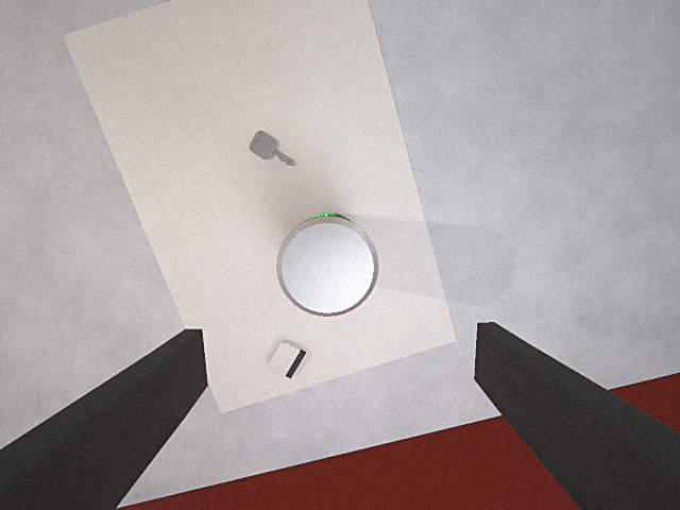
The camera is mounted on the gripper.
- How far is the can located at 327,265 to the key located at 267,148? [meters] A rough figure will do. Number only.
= 0.16
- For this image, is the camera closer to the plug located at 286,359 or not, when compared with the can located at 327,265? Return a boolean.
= False
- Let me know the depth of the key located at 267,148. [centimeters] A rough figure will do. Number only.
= 29
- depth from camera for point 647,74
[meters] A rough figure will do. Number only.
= 0.30
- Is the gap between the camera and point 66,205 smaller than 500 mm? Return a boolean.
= True
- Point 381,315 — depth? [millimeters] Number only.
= 329
